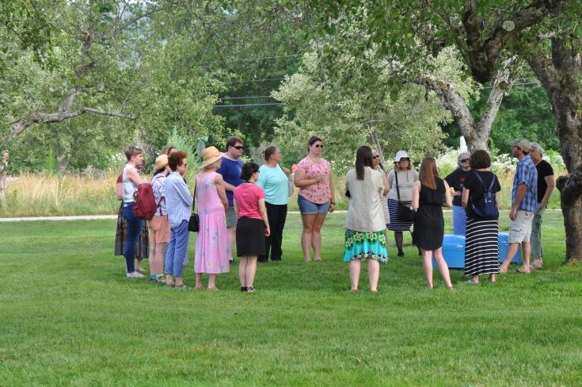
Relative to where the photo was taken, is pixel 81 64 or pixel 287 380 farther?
pixel 81 64

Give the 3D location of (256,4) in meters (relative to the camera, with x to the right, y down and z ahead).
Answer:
(-0.53, -2.91, 15.09)

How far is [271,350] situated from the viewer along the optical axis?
764 cm

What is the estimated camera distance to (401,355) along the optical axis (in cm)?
730

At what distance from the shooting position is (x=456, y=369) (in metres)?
6.72

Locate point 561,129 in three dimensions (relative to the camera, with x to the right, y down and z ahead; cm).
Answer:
(392, -93, 1429)

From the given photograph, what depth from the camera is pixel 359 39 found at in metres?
14.8

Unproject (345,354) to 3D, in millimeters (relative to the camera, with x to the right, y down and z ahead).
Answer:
(410, 1210, 7386)

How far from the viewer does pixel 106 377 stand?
668 centimetres

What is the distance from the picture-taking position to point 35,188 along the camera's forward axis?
33743mm

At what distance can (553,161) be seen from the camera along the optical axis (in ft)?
134

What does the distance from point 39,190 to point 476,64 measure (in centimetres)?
2656

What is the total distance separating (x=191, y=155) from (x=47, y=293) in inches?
1076

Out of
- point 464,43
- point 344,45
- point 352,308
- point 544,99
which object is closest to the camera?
point 352,308

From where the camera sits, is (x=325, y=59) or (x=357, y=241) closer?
(x=357, y=241)

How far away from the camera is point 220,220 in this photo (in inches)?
482

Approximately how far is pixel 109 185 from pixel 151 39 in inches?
311

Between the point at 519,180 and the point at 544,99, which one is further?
the point at 544,99

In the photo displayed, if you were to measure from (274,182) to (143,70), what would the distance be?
13.9m

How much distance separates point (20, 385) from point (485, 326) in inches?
162

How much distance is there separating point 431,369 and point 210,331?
2.54m

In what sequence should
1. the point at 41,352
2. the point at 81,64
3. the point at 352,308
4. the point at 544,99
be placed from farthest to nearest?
the point at 544,99 → the point at 81,64 → the point at 352,308 → the point at 41,352

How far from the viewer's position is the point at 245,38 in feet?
41.7
